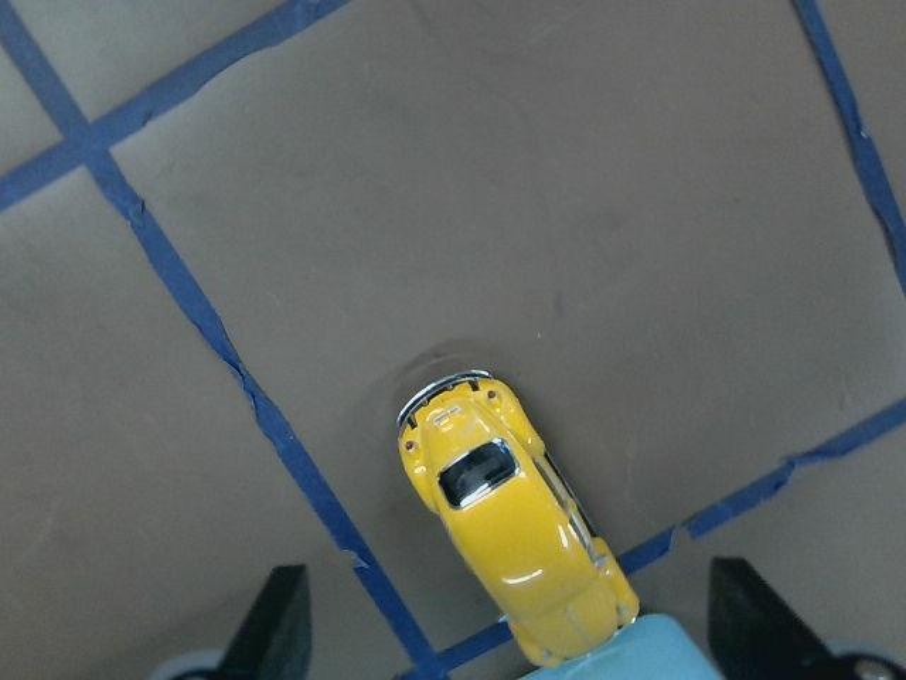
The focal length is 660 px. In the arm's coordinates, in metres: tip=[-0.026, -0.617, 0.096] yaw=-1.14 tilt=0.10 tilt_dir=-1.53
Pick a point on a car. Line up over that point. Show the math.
Car: at (479, 466)
Where the gripper would land: (475, 487)
Gap right in the image ≈ 0.002 m
Gap up in the image ≈ 0.006 m
Image right, in the arm's axes = (cos(yaw), sin(yaw)) = (cos(-1.14), sin(-1.14)) = (0.418, -0.909)
Image up, in the arm's axes = (-sin(yaw), cos(yaw)) = (0.909, 0.418)
Move = gap right * image right + gap up * image up = 0.002 * (0.418, -0.909) + 0.006 * (0.909, 0.418) = (0.006, 0.001) m
New position = tip + move = (-0.026, -0.617) + (0.006, 0.001) = (-0.020, -0.616) m
Distance to move = sqrt(0.006^2 + 0.001^2) = 0.006 m
Lined up before moving (within 0.02 m)? 0.006 < 0.02, so yes
